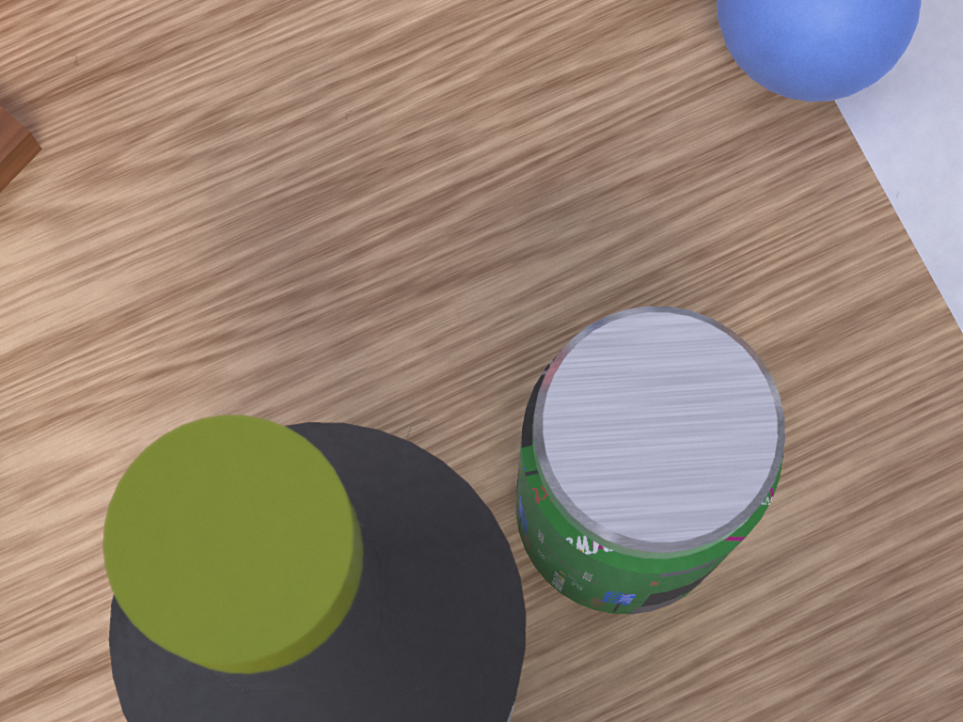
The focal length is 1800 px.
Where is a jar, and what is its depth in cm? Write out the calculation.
Location: (646, 458)
Opposite edges: (547, 367), (734, 546)
Size in pixels = sqrt((734 - 547)^2 + (546 - 367)^2) = 259 px
Physical size ≈ 6.1 cm
Depth = focal length * physical size / size in pixels = 1800 * 6.1 / 259 = 42.4 cm
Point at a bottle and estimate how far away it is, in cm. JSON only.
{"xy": [299, 585], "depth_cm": 21.4}
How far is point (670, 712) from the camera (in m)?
0.505
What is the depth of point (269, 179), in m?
0.543
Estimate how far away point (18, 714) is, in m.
0.506
